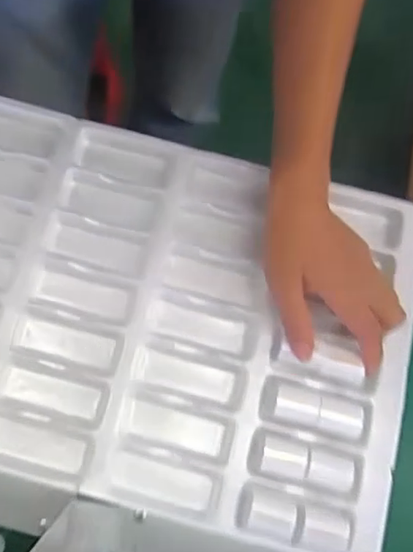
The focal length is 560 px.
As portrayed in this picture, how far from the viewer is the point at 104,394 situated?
1.557ft

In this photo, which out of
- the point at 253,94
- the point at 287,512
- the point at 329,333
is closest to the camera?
the point at 287,512

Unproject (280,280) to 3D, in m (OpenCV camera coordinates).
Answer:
(0.061, 0.004, 0.484)

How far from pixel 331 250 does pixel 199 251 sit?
0.385ft

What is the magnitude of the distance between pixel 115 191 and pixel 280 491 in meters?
0.294

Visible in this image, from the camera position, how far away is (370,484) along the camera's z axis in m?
0.477

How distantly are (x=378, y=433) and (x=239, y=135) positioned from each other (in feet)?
1.960

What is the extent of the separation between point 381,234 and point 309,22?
20.3 cm

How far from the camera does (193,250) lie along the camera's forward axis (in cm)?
52.1

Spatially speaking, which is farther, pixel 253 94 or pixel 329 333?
pixel 253 94

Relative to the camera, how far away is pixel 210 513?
1.521 ft

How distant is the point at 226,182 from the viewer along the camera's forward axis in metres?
0.526

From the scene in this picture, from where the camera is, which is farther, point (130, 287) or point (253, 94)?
point (253, 94)

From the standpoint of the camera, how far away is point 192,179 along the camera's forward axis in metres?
0.524

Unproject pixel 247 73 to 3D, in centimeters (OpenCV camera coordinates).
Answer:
(6.6, -33.2, 92.7)

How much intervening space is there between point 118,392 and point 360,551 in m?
0.226

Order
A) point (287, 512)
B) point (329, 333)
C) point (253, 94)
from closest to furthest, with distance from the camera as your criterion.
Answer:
1. point (287, 512)
2. point (329, 333)
3. point (253, 94)

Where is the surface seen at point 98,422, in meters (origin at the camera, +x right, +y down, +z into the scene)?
(-0.090, 0.121, 0.463)

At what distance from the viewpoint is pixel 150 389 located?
1.580 feet

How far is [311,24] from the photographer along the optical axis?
0.445 meters

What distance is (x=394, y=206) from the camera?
543 mm

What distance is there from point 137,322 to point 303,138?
8.14 inches
